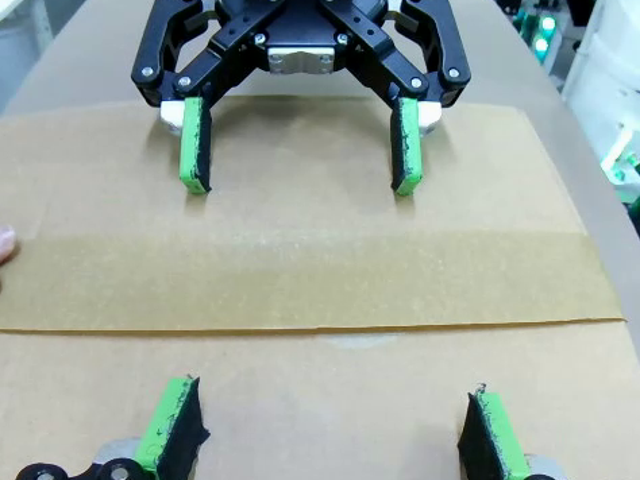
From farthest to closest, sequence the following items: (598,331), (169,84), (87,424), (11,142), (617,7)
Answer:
(617,7), (11,142), (169,84), (598,331), (87,424)

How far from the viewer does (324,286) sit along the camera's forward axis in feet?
0.607

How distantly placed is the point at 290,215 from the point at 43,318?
111 millimetres

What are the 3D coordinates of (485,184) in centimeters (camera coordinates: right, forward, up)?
(7.9, 22.6, 2.8)

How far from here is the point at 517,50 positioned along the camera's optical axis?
53.8cm

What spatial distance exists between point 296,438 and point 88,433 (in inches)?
2.75

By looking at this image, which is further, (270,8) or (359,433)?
(270,8)

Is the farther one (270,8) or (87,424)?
(270,8)

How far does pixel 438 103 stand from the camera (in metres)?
0.208

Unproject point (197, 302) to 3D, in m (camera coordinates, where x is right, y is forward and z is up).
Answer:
(-0.045, 0.177, -0.023)

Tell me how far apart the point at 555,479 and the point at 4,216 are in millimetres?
239

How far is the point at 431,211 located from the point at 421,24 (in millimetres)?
98

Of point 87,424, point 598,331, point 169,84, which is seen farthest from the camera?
point 169,84

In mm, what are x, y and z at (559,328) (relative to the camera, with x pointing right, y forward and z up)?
(95, 176, -33)

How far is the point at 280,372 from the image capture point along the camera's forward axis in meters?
0.161

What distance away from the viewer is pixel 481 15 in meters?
0.592

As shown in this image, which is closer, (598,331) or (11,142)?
(598,331)

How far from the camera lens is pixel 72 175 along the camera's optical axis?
219mm

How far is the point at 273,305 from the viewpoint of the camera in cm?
17.9

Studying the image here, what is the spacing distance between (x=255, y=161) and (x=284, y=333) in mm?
94

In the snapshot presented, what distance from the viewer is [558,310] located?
7.10 inches

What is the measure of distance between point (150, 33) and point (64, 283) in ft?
0.393

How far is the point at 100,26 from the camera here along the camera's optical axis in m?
0.543
